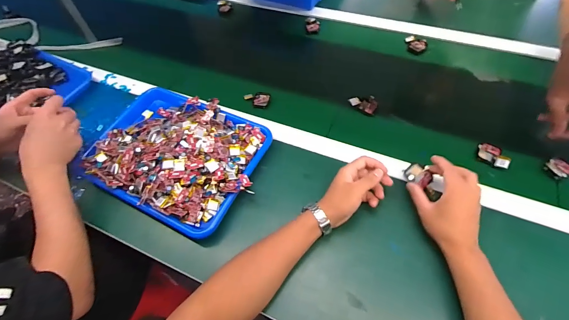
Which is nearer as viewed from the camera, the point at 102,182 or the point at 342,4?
the point at 102,182

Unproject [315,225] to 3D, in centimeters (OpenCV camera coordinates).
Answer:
(4.7, 10.1, 45.4)

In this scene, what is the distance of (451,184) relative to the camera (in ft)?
1.421

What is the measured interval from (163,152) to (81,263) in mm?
213

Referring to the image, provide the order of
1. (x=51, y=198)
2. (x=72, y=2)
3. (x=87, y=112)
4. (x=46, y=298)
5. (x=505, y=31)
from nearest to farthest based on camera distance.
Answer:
(x=46, y=298) → (x=51, y=198) → (x=87, y=112) → (x=505, y=31) → (x=72, y=2)

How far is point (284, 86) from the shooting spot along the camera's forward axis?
818 millimetres

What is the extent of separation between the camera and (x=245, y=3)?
2.885 feet

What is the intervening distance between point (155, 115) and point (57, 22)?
96.2 centimetres

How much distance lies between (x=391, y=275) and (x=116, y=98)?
700 mm

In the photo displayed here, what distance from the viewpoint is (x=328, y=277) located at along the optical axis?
18.00 inches

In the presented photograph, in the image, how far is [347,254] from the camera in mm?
471

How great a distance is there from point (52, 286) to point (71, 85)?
482 mm

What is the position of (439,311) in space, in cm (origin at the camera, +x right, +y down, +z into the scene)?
(21.3, 20.8, 40.7)

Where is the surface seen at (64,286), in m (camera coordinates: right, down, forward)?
(-0.321, 0.185, 0.433)

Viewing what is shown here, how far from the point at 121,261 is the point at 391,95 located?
3.813 ft

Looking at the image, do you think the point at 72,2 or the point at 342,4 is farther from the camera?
the point at 72,2

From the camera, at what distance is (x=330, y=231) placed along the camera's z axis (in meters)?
0.470

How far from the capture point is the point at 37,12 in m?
1.087

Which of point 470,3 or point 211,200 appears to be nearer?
point 211,200

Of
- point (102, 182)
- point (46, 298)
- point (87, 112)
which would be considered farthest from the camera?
point (87, 112)

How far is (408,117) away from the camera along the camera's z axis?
1295mm

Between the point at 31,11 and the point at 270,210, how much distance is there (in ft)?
3.885

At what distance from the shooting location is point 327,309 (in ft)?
1.424
